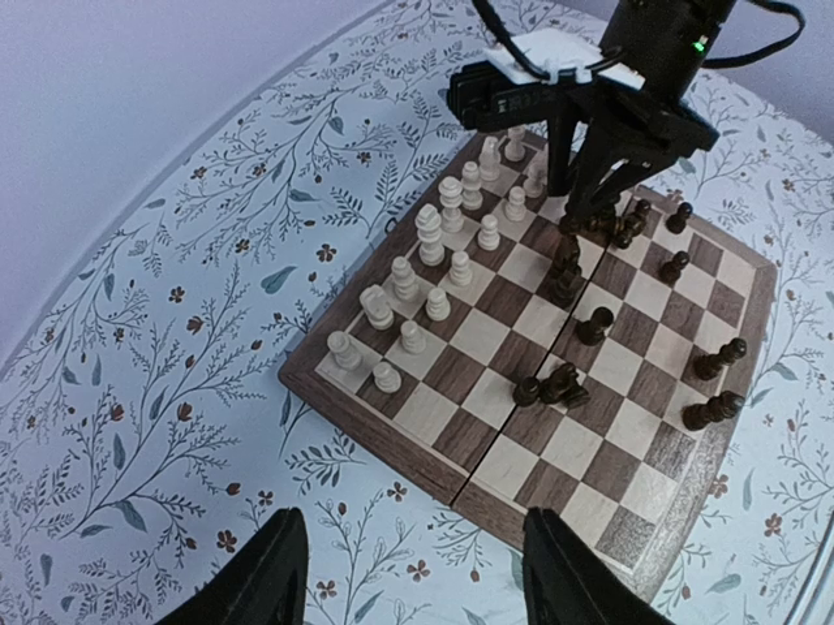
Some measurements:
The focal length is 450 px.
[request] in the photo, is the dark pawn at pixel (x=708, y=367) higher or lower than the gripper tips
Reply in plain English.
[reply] The dark pawn at pixel (x=708, y=367) is higher in the photo.
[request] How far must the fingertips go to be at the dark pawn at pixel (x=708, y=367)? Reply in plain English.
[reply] The fingertips are 24.7 centimeters from the dark pawn at pixel (x=708, y=367).
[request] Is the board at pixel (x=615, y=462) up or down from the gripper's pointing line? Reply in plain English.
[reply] For pointing at the board at pixel (x=615, y=462), the required vertical shift in the end effector's frame is down.
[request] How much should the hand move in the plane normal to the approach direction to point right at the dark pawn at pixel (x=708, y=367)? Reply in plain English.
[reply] To center the dark pawn at pixel (x=708, y=367) on the tool axis, the gripper moves 19.3 centimeters to the right and 5.5 centimeters down.
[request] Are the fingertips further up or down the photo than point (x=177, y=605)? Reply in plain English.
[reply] In the photo, the fingertips appear further up.
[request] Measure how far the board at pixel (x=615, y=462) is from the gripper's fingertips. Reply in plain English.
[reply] 19.7 centimeters in a straight line.
